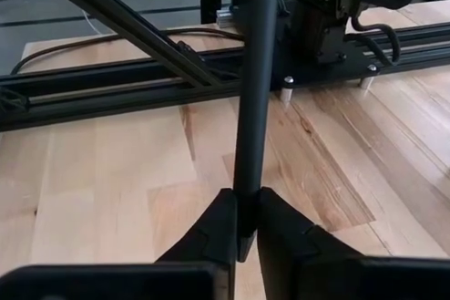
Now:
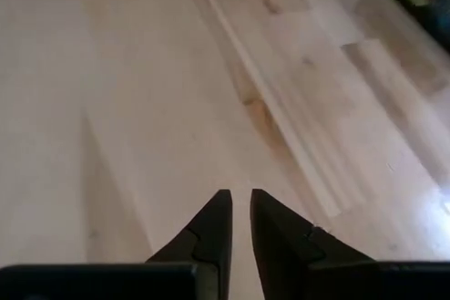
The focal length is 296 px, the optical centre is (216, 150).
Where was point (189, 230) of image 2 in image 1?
on the gripper
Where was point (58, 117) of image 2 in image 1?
out of view
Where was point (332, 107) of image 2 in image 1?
out of view
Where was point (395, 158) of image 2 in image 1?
out of view
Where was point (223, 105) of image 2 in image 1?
out of view
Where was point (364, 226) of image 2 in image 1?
out of view
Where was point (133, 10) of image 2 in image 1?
hidden
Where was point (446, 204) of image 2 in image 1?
out of view
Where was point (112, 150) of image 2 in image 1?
out of view
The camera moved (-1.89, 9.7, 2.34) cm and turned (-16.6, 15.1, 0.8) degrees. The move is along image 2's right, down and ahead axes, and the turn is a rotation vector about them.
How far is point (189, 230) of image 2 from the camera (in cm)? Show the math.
Match in image 1: it moves with the camera, so can't triangulate
Depth by eye ≈ 7.2 cm
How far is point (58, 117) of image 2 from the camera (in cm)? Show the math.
Match in image 1: out of view, so can't triangulate
Depth by eye ≈ 15.0 cm
